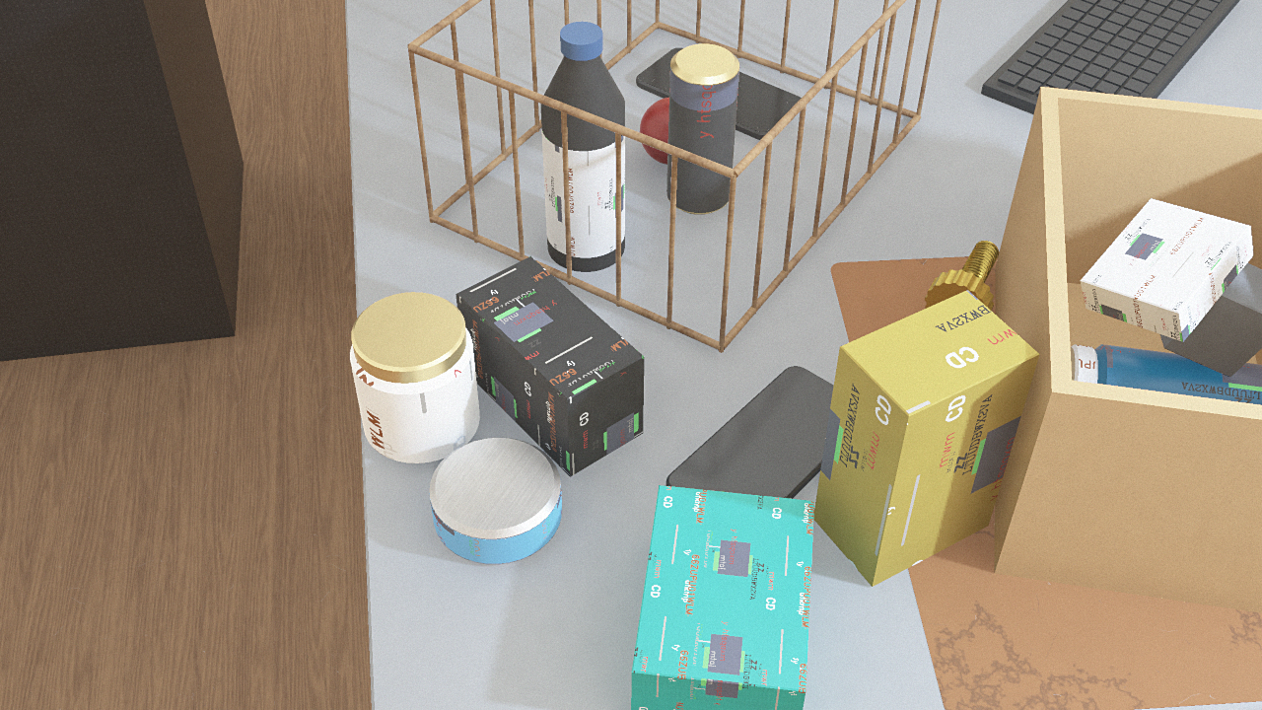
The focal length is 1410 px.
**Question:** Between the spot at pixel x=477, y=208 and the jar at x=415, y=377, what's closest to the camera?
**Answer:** The jar at x=415, y=377

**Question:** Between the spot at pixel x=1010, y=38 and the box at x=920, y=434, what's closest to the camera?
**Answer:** The box at x=920, y=434

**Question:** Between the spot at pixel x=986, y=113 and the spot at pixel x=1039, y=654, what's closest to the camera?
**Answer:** The spot at pixel x=1039, y=654

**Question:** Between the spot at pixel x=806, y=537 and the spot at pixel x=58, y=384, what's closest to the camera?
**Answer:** The spot at pixel x=806, y=537

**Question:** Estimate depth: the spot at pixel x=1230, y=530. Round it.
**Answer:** About 84cm

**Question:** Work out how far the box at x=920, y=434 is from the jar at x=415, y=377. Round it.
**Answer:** About 32cm

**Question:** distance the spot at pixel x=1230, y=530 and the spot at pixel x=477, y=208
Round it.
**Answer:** About 62cm

